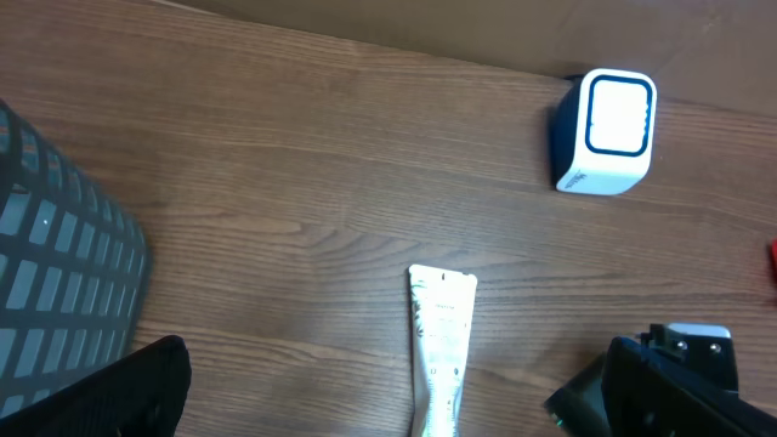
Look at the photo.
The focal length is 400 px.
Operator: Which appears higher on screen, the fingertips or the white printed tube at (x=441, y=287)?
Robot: The white printed tube at (x=441, y=287)
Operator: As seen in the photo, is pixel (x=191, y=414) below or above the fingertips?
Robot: Below
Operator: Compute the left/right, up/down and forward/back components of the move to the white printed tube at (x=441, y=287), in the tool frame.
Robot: Right: 0.054m, down: 0.176m and forward: 0.274m
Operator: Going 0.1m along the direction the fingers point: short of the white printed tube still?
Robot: Yep
